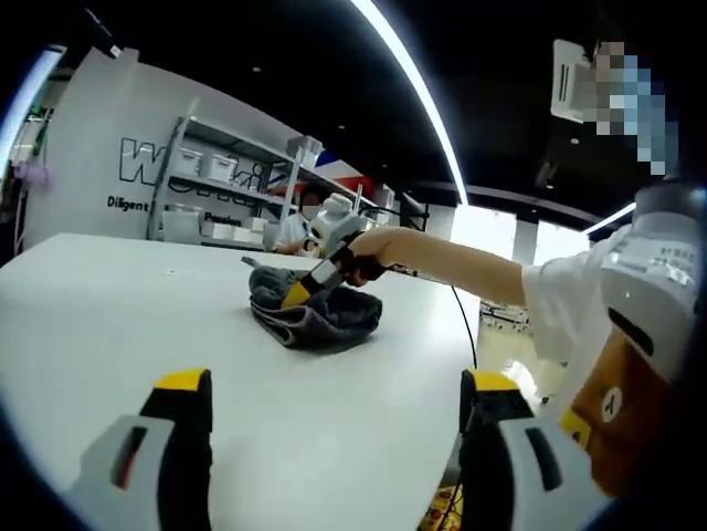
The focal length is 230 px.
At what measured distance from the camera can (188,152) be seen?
5.262 feet

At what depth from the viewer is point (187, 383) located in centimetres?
7.5

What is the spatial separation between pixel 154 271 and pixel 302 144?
2.903m

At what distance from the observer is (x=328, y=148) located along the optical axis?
3.991 meters

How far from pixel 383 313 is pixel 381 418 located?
370 millimetres

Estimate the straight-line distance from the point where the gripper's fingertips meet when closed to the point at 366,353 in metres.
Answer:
0.195

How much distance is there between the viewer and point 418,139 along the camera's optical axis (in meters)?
3.435

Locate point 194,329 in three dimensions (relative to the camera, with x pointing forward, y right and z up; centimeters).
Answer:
(24.1, -18.9, -7.8)

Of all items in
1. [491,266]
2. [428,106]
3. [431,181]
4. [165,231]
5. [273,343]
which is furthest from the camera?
[431,181]

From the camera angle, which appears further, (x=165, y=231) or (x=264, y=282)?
(x=165, y=231)

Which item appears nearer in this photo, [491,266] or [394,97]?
[491,266]

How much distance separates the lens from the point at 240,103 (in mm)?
2330

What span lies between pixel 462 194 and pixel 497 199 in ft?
5.192

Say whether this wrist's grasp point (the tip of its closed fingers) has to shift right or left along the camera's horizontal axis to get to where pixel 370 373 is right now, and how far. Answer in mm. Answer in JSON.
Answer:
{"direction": "right", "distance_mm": 32}

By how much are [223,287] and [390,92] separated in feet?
9.922

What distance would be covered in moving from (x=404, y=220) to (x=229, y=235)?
1807mm

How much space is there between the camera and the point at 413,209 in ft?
7.482

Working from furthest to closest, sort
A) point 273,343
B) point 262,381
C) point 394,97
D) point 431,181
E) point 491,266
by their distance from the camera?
point 431,181 → point 394,97 → point 491,266 → point 273,343 → point 262,381

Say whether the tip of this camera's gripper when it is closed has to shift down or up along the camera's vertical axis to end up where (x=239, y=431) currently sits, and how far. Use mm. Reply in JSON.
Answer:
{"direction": "down", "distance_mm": 64}

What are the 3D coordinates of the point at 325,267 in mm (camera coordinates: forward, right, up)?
(316, -28, -1)

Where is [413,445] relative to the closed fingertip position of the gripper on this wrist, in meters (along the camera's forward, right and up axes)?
(0.012, 0.056, -0.089)

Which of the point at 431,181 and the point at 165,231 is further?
the point at 431,181

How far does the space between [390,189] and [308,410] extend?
5821 millimetres

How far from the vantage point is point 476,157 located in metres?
3.578

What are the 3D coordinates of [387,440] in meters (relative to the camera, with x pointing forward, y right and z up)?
(0.141, 0.032, -0.134)

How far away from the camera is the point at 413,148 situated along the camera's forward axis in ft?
12.433

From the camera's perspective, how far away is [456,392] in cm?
22.3
